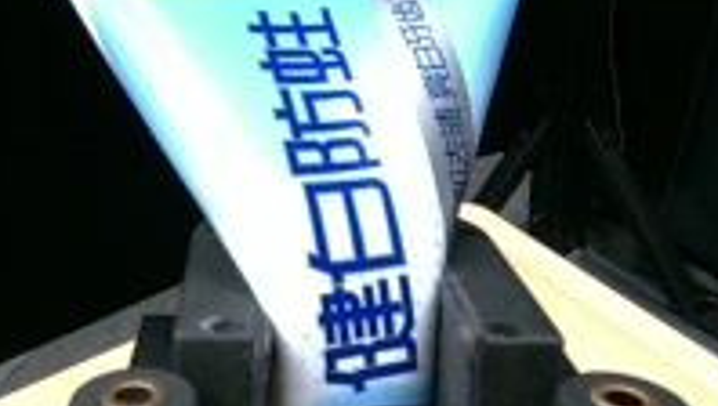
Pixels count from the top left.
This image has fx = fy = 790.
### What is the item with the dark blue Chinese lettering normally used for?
It looks like toothpaste, which is used for cleaning teeth.

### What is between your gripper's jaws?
a white and light blue tube

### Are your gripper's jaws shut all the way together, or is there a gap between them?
a gap between them

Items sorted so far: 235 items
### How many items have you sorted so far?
I have sorted 235 items so far.

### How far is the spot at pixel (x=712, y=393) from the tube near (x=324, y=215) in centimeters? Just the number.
40.6

